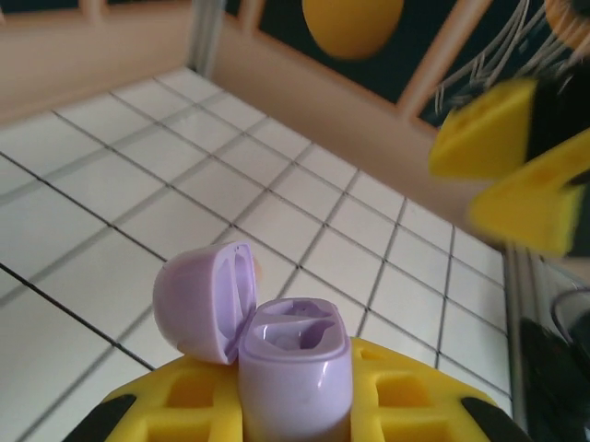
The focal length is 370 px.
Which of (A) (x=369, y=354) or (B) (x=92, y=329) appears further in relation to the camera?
(B) (x=92, y=329)

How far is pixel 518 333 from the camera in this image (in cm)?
51.3

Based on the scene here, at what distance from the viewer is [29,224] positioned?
371 millimetres

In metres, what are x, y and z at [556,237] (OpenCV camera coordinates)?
(0.104, 0.006, 0.143)

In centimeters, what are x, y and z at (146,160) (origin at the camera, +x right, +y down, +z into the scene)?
(-20.1, -8.5, 49.7)

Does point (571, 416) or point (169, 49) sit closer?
point (571, 416)

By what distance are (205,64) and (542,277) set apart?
77.3 centimetres

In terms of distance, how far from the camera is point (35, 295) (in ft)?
1.068

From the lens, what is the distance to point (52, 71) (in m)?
0.498

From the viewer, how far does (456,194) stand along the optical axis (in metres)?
0.708

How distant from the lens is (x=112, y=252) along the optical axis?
1.258ft

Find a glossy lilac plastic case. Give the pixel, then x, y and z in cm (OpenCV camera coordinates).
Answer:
[295, 373], at (0.0, 2.4, 5.9)

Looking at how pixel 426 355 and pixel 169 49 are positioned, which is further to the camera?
pixel 169 49

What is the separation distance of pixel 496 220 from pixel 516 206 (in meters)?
0.011

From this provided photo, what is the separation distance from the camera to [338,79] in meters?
0.688

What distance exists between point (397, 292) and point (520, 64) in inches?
16.06

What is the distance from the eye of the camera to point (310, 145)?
0.681m

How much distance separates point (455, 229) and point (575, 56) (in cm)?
31.0
